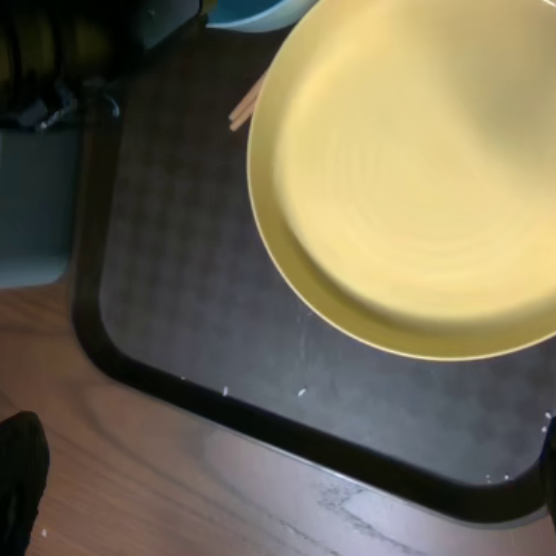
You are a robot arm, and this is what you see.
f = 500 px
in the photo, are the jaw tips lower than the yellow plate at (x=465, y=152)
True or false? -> True
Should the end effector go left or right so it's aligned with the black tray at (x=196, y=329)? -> Left
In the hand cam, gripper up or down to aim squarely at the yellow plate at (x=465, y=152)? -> Up
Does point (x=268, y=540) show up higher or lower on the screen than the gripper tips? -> Lower
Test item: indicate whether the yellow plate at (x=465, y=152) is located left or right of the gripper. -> Right
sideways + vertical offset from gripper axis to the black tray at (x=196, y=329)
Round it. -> 6 cm to the left and 8 cm down
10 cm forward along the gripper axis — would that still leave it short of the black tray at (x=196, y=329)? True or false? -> True
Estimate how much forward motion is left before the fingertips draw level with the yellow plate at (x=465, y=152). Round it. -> 17 cm
